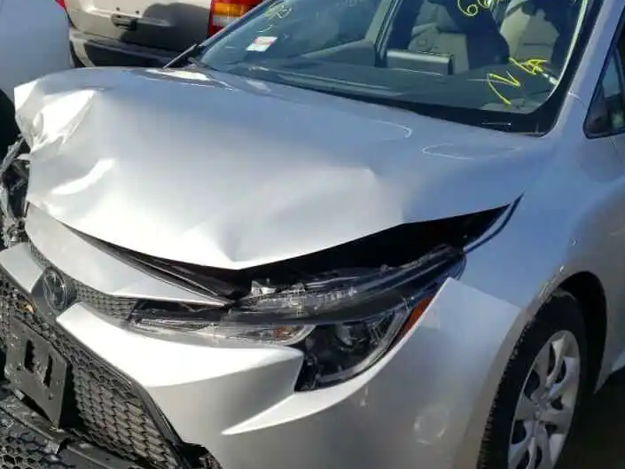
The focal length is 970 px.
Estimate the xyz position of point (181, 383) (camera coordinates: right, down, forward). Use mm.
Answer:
(-297, 337, 2219)

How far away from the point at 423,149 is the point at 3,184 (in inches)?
53.7

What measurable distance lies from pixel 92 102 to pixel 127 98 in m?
0.10

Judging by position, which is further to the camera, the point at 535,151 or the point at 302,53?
the point at 302,53

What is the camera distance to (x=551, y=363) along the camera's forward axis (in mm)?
2819

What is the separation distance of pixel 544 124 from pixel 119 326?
1418 millimetres

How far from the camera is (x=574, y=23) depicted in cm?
328

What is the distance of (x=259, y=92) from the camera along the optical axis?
123 inches

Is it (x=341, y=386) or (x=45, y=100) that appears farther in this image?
(x=45, y=100)

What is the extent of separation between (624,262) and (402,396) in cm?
118

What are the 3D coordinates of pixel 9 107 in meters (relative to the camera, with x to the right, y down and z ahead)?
(-1.42, -0.60, 4.59)

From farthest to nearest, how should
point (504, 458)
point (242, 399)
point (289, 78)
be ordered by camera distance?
point (289, 78), point (504, 458), point (242, 399)

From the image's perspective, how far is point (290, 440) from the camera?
7.30 feet

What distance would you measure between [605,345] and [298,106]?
4.09 ft

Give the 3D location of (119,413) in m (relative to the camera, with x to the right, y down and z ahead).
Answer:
(-0.48, 0.44, 2.44)

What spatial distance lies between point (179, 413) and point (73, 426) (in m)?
0.49

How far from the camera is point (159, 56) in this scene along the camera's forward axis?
6764 mm

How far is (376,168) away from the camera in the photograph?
97.4 inches

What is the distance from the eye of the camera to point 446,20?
355 cm

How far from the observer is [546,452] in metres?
2.91

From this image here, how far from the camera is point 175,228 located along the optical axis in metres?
2.33

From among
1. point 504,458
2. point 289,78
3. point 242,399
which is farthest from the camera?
point 289,78

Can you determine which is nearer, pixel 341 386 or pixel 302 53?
pixel 341 386
